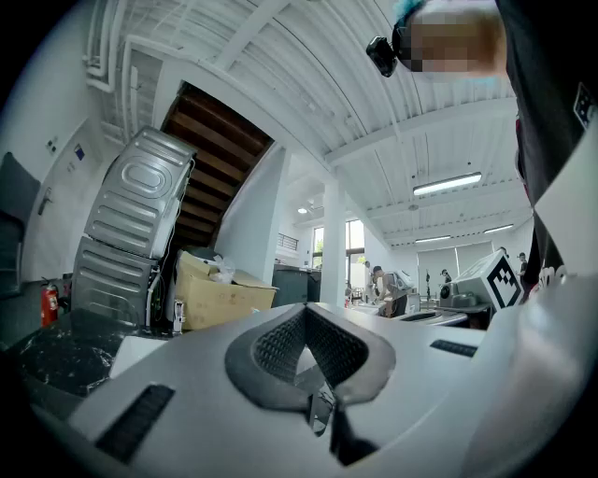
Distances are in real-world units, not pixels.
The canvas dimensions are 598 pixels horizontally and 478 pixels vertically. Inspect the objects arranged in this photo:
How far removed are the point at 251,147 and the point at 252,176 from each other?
556 mm

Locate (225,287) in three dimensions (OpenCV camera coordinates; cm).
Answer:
(-39.1, 26.4, 67.3)

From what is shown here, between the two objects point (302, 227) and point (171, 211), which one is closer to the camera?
point (171, 211)

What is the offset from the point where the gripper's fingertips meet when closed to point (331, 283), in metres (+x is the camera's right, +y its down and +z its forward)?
(0.373, 0.506, 1.527)

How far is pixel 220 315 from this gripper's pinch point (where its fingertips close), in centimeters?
77.3

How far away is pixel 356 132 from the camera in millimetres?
1485

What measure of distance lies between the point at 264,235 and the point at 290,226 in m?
2.287

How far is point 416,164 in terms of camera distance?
5.700ft

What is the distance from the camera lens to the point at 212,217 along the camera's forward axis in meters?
2.118

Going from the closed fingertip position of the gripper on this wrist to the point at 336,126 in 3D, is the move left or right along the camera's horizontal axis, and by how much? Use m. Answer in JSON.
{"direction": "right", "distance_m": 0.453}

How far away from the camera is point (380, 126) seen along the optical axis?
52.81 inches

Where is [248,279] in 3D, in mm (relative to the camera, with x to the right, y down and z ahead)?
(-368, 303, 948)

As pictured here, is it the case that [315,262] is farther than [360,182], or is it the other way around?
[315,262]

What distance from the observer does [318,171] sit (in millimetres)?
1882

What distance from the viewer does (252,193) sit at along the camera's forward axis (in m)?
1.840

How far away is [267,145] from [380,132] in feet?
4.712

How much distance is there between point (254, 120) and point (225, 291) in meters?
1.618

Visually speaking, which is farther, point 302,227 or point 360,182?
point 302,227

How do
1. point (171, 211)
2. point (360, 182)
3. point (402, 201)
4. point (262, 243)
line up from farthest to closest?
point (402, 201), point (360, 182), point (262, 243), point (171, 211)

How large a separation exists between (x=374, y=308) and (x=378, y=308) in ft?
0.254

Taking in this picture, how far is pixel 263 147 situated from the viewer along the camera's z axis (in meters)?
1.586

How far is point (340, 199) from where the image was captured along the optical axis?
1.979 metres

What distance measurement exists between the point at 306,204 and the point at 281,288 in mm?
2390

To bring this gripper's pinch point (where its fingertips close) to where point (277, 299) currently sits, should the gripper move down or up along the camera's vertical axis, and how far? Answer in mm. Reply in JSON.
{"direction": "down", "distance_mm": 565}

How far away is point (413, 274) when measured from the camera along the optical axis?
173.61 inches

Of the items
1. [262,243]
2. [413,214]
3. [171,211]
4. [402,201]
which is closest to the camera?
[171,211]

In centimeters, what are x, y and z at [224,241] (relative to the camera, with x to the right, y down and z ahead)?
(-118.1, 6.5, 206.7)
